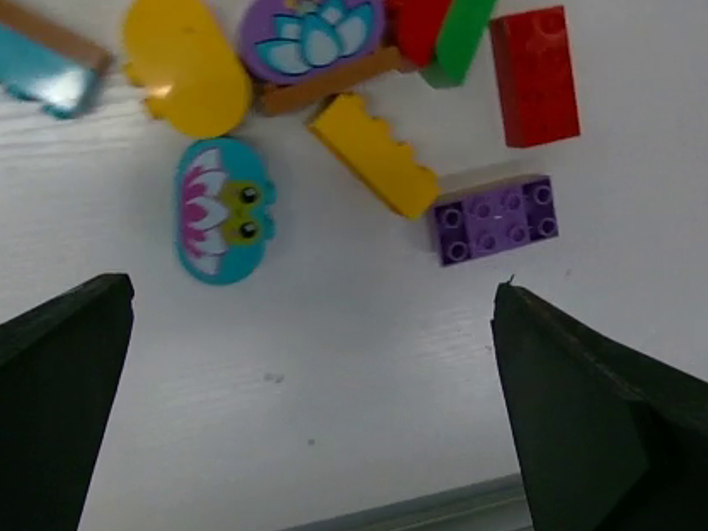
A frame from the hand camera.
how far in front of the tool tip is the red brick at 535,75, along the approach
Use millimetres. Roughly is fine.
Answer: Still 173 mm.
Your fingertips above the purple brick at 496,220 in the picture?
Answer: No.
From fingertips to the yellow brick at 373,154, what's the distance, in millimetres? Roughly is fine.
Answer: Roughly 152 mm.
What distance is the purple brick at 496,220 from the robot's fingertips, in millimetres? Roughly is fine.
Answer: Roughly 193 mm.
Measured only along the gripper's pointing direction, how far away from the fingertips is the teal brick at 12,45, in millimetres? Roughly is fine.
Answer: 131 mm from the fingertips.
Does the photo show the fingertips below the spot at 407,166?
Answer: Yes.
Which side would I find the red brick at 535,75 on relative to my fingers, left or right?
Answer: Looks like right.
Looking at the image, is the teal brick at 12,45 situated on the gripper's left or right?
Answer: I'd say left.
